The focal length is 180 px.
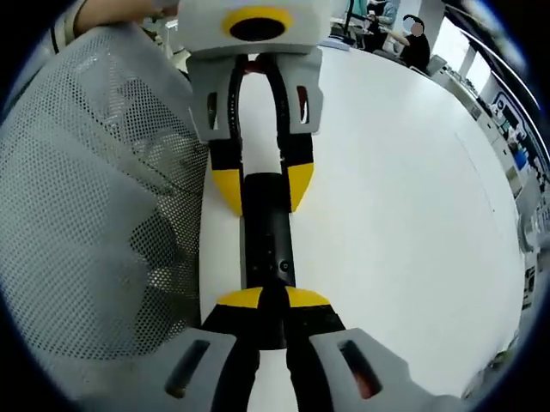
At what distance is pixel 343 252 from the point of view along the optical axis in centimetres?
15.3

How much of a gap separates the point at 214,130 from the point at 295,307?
0.401 ft

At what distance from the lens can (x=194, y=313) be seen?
0.138 m

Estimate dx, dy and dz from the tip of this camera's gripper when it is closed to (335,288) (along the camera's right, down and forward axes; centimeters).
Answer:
(4.3, 1.6, 1.2)

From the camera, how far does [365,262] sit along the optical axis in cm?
14.9

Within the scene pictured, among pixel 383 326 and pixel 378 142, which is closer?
pixel 383 326

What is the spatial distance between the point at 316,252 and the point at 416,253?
4.77 inches

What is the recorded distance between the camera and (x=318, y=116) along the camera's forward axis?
0.384ft

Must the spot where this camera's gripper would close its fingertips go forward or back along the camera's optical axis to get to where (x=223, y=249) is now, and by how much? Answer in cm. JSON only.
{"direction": "forward", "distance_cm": 2.5}

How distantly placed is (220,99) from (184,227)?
12.6 cm

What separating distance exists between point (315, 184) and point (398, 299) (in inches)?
5.91

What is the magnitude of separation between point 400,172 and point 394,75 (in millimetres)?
450

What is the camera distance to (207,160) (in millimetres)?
205

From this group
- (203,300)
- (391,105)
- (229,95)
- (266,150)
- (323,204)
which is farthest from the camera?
(391,105)

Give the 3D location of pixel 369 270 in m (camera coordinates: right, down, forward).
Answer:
(0.090, 0.060, 0.145)

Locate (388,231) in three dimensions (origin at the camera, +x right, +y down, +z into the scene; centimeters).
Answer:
(12.0, 2.6, 16.1)

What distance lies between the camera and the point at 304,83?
0.101 m

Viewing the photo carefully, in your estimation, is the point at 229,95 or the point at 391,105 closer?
the point at 229,95

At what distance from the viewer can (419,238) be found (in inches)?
6.18

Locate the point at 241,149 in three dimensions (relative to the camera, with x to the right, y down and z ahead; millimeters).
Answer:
(-24, -43, 131)

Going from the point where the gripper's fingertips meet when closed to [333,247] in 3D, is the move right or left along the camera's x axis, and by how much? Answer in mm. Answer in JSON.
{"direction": "right", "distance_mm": 43}

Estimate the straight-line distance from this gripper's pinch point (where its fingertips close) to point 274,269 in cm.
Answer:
1.5

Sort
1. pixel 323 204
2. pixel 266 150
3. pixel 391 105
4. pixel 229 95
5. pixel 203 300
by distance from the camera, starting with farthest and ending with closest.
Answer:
1. pixel 391 105
2. pixel 266 150
3. pixel 323 204
4. pixel 203 300
5. pixel 229 95

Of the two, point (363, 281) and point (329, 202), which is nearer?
point (363, 281)

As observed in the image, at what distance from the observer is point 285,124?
121 millimetres

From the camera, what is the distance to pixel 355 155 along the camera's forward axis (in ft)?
0.656

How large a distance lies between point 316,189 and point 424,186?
0.166m
